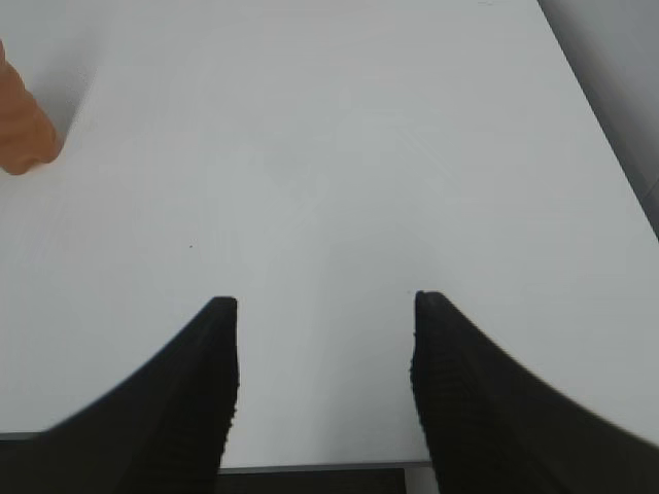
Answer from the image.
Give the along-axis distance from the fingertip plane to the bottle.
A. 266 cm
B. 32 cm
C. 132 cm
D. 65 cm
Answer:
B. 32 cm
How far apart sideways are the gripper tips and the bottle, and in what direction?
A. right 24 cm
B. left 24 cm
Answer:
B. left 24 cm
